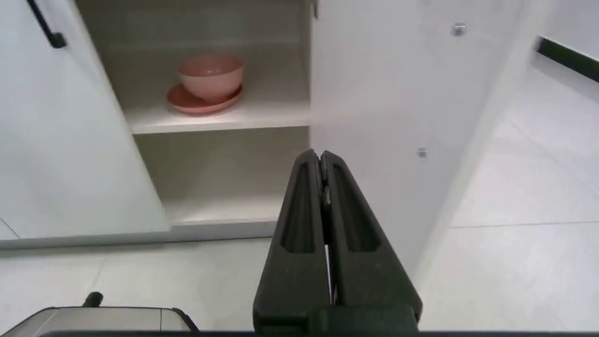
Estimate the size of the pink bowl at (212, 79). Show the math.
Real span: about 12.5 cm
Opposite edges: (180, 79), (241, 79)
Span in pixels = 241 - 180 = 61 px
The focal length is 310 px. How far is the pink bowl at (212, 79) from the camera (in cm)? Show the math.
Distance = focal length * real span / span in pixels = 310 * 12.5 / 61 = 63.5 cm
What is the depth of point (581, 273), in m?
0.826
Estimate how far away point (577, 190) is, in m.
1.027
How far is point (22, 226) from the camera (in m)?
0.739
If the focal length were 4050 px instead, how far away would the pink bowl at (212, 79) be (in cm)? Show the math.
Distance = focal length * real span / span in pixels = 4050 * 12.5 / 61 = 829.9 cm
